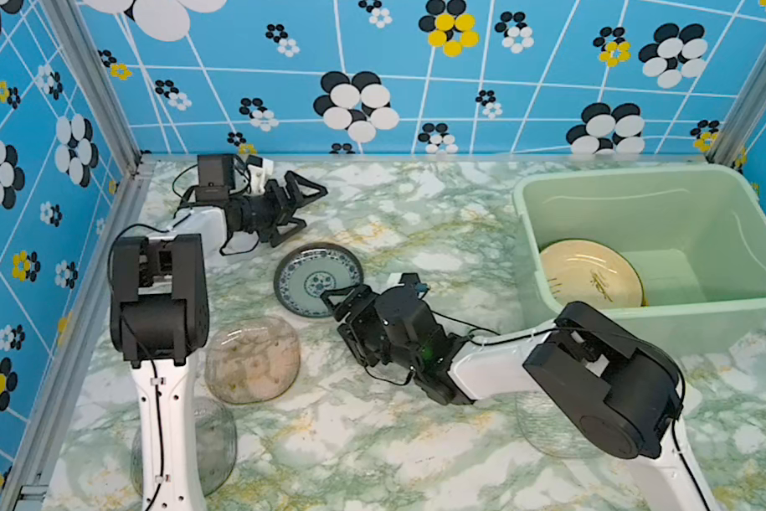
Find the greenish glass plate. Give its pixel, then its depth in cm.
(215, 440), 87.9 cm
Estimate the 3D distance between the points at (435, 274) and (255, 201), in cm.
32.6
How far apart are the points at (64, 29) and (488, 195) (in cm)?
78.5
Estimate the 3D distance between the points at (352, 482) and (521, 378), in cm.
33.6
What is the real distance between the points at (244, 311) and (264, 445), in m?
0.229
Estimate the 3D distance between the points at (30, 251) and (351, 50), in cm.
61.2
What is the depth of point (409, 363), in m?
0.821
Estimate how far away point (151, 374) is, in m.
0.652
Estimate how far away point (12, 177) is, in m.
0.903
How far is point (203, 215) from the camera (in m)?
0.822
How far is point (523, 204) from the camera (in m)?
0.904
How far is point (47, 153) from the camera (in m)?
0.995
